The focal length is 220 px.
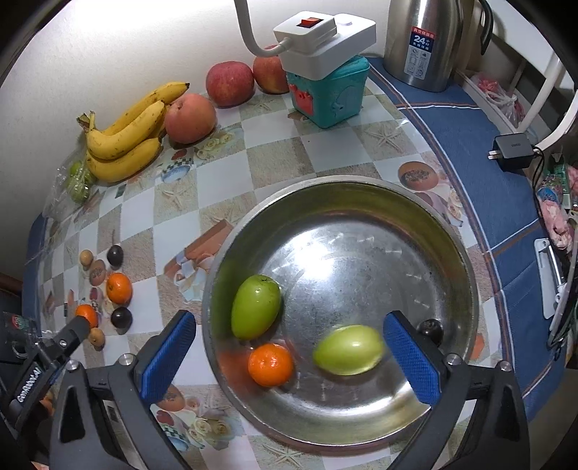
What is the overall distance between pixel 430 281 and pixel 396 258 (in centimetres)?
4.1

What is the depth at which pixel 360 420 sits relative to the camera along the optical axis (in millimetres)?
143

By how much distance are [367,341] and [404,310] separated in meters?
0.061

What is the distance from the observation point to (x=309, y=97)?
0.665 ft

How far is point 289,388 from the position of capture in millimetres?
169

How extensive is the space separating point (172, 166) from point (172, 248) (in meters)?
0.120

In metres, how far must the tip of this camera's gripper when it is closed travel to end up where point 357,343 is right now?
0.056

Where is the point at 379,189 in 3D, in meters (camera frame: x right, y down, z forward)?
(0.081, -0.052, 0.178)

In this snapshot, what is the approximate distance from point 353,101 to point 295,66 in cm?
9.2

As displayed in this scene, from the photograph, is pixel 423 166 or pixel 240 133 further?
pixel 240 133

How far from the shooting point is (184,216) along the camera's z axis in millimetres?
232

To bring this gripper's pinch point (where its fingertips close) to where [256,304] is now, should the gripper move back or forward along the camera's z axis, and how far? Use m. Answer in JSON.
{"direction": "forward", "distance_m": 0.035}

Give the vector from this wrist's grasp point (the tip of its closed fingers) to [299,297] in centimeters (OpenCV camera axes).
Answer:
(0.9, 0.7, 6.4)

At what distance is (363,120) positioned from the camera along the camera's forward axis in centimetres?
24.0

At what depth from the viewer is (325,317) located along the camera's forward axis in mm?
185

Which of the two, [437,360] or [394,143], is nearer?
[437,360]

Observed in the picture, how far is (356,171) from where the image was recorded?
21.8 centimetres

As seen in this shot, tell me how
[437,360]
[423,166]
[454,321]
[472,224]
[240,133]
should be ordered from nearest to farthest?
[437,360], [454,321], [472,224], [423,166], [240,133]

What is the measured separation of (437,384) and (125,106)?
1.702ft

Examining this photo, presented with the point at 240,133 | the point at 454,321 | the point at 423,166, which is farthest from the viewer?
the point at 240,133

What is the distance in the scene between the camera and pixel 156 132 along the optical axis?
259 millimetres

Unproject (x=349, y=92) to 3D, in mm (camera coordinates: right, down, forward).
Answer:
(68, -174, 195)

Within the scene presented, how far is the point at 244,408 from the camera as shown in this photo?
14.0 cm

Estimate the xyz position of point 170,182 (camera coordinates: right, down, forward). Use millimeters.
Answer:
(-153, -86, 250)

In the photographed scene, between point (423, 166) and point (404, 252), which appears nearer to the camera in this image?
point (404, 252)

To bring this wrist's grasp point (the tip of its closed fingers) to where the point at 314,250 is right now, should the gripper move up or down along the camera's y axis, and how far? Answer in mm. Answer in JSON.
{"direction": "up", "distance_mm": 34}

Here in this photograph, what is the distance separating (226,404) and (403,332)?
181 mm
